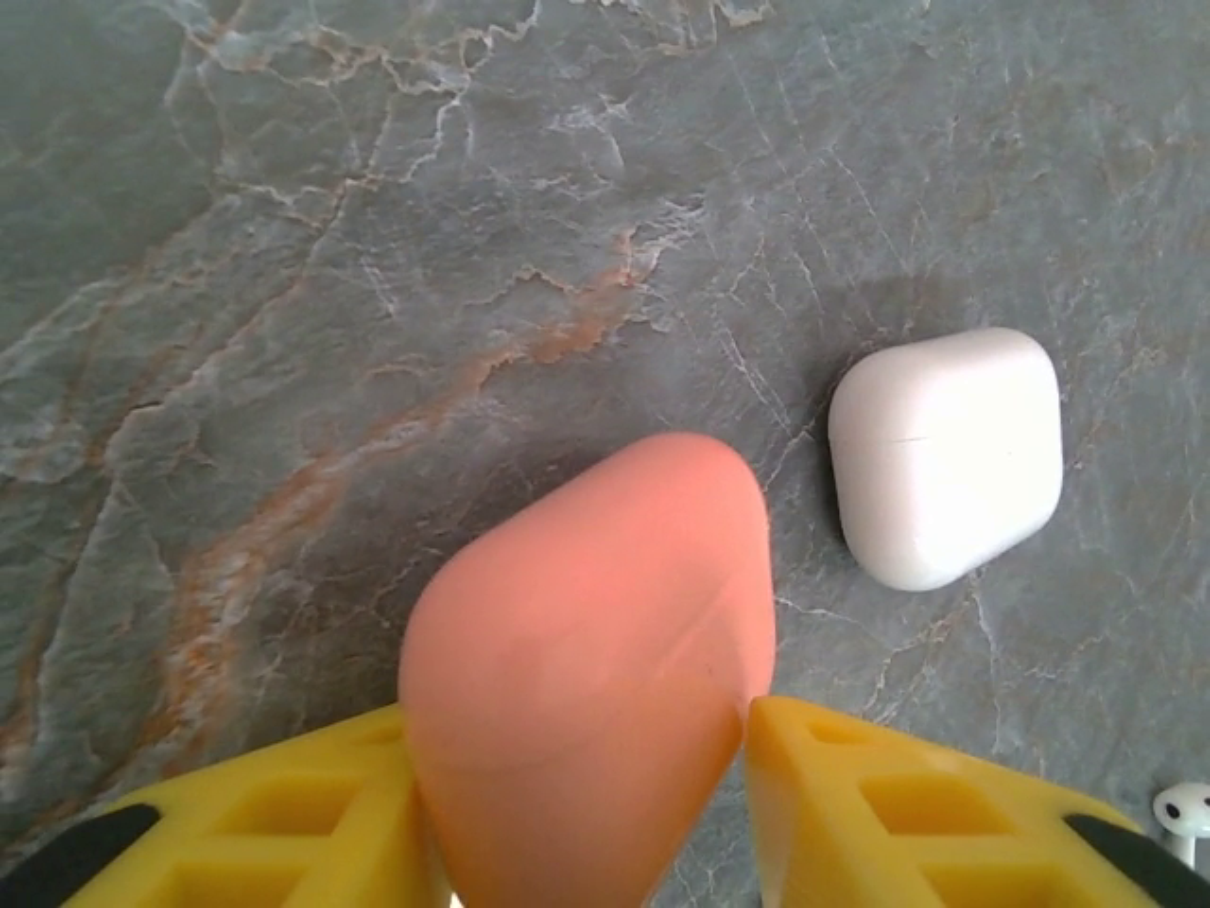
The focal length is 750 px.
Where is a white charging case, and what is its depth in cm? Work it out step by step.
Pixel: (942, 426)
Edges: (934, 342), (966, 572)
Size in the image = √((966 - 934)² + (572 - 342)²) = 232 px
Physical size ≈ 4.2 cm
Distance = focal length · physical size / size in the image = 750 · 4.2 / 232 = 13.6 cm
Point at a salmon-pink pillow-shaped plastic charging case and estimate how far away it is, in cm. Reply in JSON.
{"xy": [587, 663], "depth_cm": 6.4}
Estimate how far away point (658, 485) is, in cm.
8.1
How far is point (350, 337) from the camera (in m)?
0.088
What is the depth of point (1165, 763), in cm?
23.4
